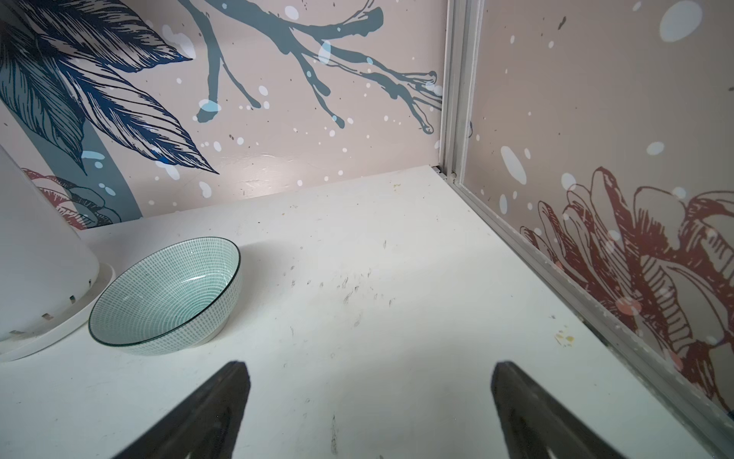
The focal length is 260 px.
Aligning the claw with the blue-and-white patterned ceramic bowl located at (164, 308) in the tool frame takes 196 millimetres left and 86 millimetres down.
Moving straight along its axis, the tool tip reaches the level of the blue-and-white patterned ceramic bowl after 123 millimetres.
